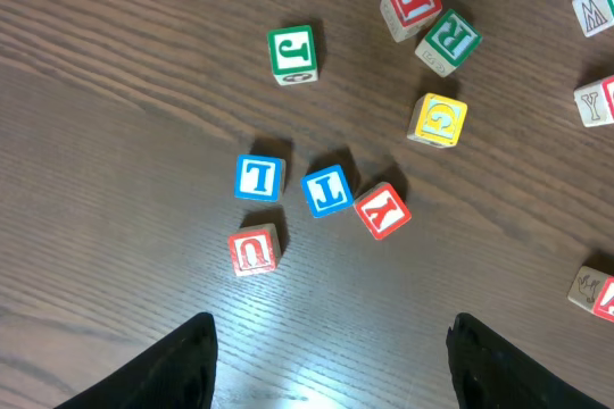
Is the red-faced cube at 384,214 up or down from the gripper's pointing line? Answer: Down.
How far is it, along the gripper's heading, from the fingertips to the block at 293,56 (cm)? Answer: ~19.6 centimetres.
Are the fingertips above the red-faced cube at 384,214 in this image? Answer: No.
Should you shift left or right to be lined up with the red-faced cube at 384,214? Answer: Right.
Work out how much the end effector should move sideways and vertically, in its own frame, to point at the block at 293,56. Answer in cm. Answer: Left 2.4 centimetres, then up 5.3 centimetres.
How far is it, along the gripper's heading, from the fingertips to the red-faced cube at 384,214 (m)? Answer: ~0.158 metres.
